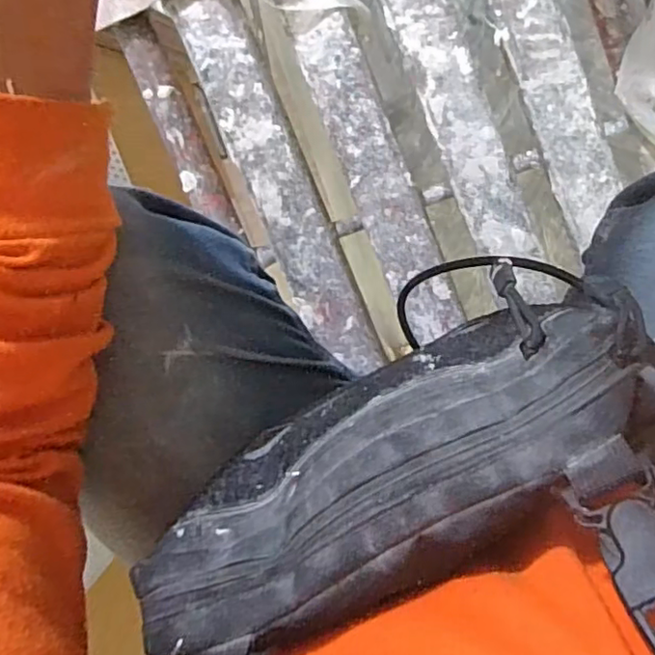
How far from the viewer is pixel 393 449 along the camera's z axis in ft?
0.850

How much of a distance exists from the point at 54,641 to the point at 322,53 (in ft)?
1.793

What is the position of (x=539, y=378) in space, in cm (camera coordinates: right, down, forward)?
(8.9, 2.1, 24.9)

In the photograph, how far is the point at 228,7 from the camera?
621mm

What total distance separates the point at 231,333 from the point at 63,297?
0.358ft

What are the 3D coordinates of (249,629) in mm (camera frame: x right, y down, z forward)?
(-27, 111, 249)

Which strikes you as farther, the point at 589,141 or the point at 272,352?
the point at 589,141

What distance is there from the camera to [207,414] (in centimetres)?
35.4

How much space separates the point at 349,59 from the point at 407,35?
2.57 inches

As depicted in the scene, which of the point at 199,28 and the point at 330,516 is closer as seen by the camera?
the point at 330,516

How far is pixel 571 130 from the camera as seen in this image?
589 mm

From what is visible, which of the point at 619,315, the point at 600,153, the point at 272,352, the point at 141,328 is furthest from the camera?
the point at 600,153

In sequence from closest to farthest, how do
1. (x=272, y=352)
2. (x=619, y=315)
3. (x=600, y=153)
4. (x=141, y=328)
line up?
1. (x=619, y=315)
2. (x=141, y=328)
3. (x=272, y=352)
4. (x=600, y=153)

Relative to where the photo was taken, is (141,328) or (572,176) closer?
(141,328)

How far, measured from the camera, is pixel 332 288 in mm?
685

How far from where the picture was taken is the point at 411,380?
276mm

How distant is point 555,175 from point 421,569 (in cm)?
48.3

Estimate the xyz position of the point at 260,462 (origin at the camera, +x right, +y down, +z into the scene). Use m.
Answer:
(-0.030, 0.063, 0.310)

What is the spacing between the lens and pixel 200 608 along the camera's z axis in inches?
9.98

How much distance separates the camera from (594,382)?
0.765 feet

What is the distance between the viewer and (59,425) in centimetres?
28.9

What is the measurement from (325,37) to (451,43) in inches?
5.20

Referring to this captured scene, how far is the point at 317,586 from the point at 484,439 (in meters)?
0.085
